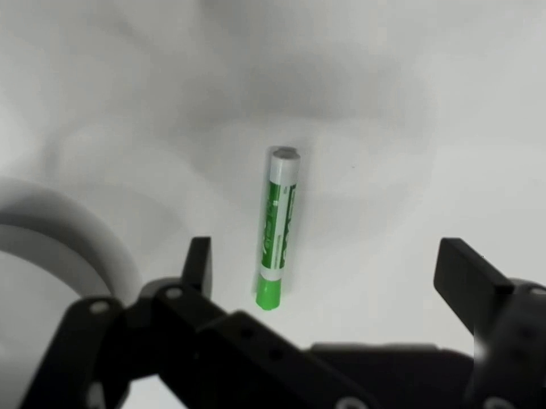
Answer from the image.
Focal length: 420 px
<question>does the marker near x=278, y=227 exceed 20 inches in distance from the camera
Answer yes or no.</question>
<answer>No.</answer>
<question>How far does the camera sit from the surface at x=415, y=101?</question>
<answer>~0.269 metres.</answer>
